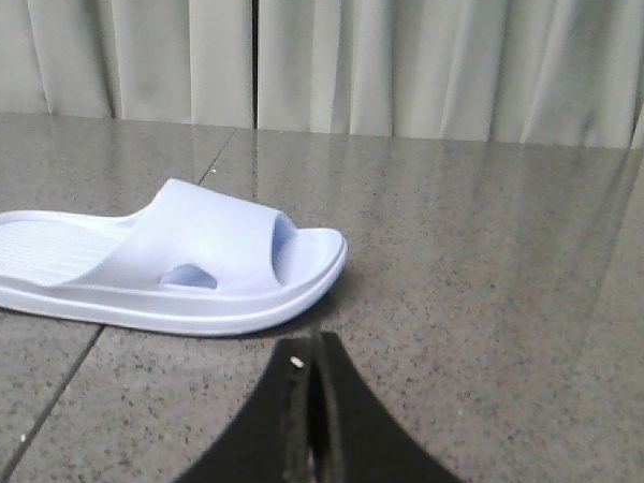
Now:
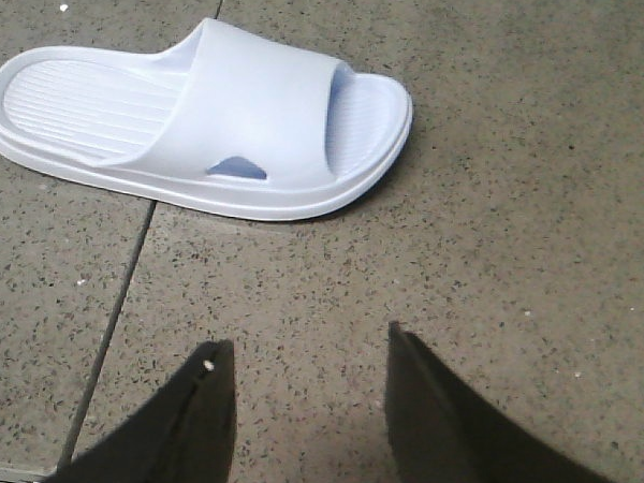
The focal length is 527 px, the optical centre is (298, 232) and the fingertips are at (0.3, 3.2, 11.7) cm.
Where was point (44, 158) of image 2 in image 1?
out of view
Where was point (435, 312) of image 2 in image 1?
[390, 404]
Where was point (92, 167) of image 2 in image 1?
[45, 289]
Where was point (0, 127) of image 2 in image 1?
out of view
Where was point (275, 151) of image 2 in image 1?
[225, 260]
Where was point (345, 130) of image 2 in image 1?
[290, 264]
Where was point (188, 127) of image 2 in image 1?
[144, 239]
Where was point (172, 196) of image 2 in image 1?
[120, 315]
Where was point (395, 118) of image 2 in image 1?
[332, 250]
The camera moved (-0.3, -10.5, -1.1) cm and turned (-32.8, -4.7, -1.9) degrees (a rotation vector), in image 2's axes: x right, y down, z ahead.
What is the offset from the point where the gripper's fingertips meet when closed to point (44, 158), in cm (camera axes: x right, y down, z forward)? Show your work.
Match in image 1: out of view, so can't triangulate
Estimated depth: about 29.0 cm
Right of the camera: about -13.8 cm
Down from the camera: about -4.0 cm
Offset = (right, down, depth) - fingertips = (-13.8, -4.0, 29.0) - (0.3, 3.2, 11.7) = (-14.1, -7.2, 17.3) cm
Is that point where the fingertips would close? no
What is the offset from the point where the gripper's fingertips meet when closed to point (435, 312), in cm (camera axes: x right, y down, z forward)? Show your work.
Match in image 1: (390, 404)
Lens distortion: small
Without the rotation = (390, 404) rotated by (32.8, 4.7, 1.9) degrees = (434, 97)
Shift in y = 97 - 312 = -215 px
Pixels from centre = 97 - 232 = -135 px
Depth = (focal length * move down - pixels from centre * move ahead) / shift = (527 * (-10.5) - (-135) * (-1.1)) / (-215) = (-5533.5 - 148.5) / (-215) = -5682 / (-215) = 26.4 cm
Right of the camera = (x - centre x) * depth / focal length = (435 - 298) * 26.4 / 527 = 6.9 cm
Down from the camera = (y - centre y) * depth / focal length = (312 - 232) * 26.4 / 527 = 4.0 cm
Offset = (right, down, depth) - fingertips = (6.9, 4.0, 26.4) - (0.3, 3.2, 11.7) = (6.6, 0.8, 14.7) cm
Is that point where the fingertips would close? no
